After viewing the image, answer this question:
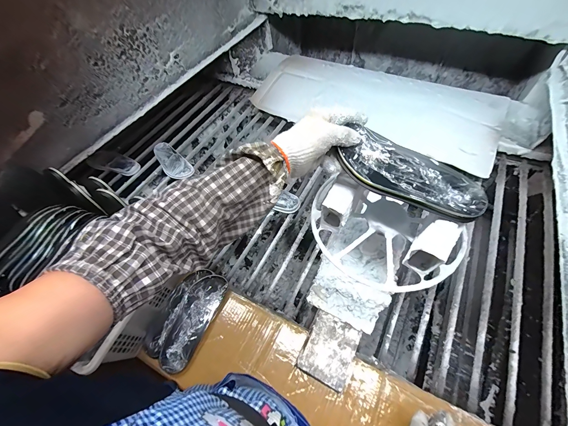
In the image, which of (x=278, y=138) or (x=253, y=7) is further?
(x=253, y=7)

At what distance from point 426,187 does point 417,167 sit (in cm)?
3.4

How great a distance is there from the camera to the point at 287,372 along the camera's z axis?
58.1 cm

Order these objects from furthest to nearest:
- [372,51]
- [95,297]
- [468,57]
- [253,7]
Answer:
[372,51], [468,57], [253,7], [95,297]

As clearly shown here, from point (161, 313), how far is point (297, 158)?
553mm

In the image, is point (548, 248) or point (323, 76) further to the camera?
point (323, 76)

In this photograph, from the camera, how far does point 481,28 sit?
2.968ft

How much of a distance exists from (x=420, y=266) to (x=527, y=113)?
39.18 inches

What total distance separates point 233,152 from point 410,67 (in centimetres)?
160.1

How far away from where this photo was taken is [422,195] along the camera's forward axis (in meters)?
0.366

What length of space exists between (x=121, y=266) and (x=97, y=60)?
0.778 meters

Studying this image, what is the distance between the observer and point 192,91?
128.4 cm

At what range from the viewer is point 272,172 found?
0.339 m

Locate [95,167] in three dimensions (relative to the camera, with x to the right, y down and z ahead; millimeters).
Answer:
(-771, -186, 1040)

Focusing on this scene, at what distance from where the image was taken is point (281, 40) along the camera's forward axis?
5.123 ft

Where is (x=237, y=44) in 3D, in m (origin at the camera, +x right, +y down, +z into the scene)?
(-0.222, -0.801, 1.215)

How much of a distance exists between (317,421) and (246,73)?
1.391 metres

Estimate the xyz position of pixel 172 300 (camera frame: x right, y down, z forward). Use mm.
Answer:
(-295, 231, 676)

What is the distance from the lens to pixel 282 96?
1.220m

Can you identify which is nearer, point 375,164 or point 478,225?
point 375,164

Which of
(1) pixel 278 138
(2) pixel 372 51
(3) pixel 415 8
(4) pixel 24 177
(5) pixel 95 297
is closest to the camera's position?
(5) pixel 95 297

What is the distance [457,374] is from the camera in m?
0.854

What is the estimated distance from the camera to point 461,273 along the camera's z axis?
0.721 m
